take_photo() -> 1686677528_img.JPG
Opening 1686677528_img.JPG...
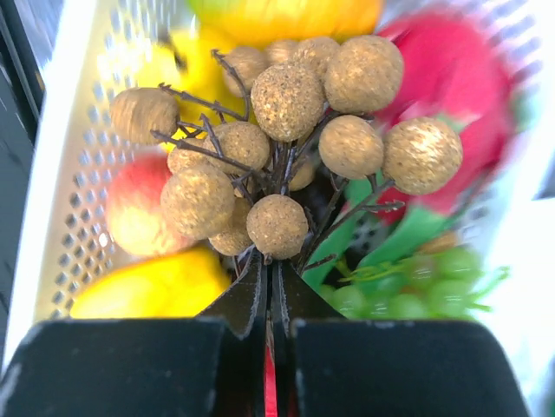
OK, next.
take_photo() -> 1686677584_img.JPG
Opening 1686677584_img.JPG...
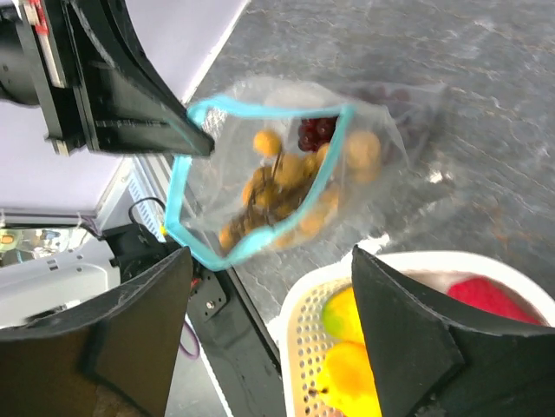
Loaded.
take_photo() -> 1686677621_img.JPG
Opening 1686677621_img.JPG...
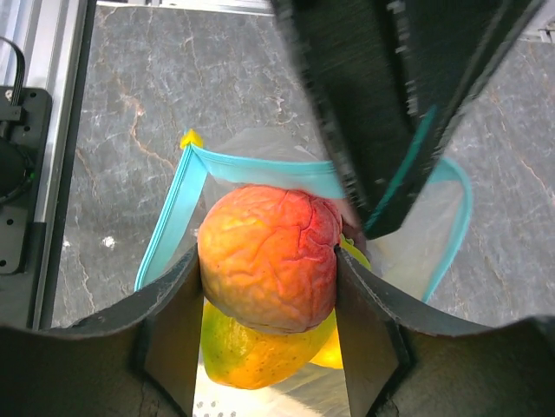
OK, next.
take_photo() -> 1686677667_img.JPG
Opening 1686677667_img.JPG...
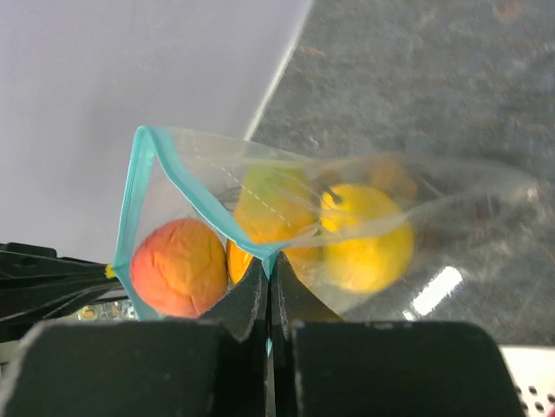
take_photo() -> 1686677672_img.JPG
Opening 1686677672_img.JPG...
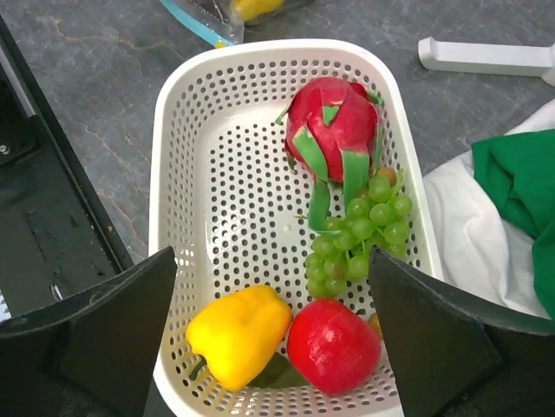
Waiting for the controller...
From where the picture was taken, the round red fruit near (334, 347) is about 27.4 cm away.
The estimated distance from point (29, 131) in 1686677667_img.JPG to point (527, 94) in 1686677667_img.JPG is 60.5 cm.
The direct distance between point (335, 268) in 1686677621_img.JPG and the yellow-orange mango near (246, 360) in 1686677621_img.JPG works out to 5.9 cm.
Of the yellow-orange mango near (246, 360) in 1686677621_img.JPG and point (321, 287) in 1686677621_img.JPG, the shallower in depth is point (321, 287) in 1686677621_img.JPG.
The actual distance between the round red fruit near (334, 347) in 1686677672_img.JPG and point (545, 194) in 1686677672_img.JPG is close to 25.2 cm.
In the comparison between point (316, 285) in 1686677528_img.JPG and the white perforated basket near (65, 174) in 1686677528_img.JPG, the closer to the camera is the white perforated basket near (65, 174) in 1686677528_img.JPG.
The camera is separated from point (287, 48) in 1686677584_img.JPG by 47.4 cm.
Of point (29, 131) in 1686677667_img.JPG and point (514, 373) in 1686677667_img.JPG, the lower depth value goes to point (514, 373) in 1686677667_img.JPG.
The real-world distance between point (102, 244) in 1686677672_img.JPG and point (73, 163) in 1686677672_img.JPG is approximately 11.5 cm.
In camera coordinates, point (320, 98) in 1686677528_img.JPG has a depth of 11.2 cm.
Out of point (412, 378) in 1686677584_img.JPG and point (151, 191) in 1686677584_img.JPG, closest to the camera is point (412, 378) in 1686677584_img.JPG.
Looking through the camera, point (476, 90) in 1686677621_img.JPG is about 8.6 cm away.
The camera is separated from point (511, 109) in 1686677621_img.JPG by 46.2 cm.
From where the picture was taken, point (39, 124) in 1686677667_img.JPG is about 48.5 cm away.
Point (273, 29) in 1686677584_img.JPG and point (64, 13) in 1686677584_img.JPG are 35.3 cm apart.
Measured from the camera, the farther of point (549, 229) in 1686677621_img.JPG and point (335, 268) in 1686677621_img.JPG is point (549, 229) in 1686677621_img.JPG.
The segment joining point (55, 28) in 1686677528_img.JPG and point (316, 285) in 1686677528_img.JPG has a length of 23.8 cm.
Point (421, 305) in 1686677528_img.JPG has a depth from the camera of 17.4 cm.
